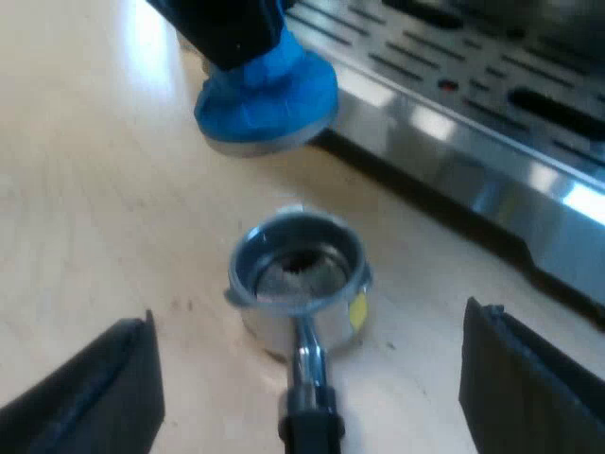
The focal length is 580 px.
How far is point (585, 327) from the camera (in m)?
0.269
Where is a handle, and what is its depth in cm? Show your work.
Location: (316, 430)
Edge pixels: (279, 432), (344, 432)
Size in pixels = 344 - 279 = 65 px
Actual size: about 2.5 cm
Depth = focal length * actual size / size in pixels = 580 * 2.5 / 65 = 22.3 cm
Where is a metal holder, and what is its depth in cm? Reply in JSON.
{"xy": [299, 328], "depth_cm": 23.2}
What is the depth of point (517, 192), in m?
0.264
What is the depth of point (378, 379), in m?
0.253
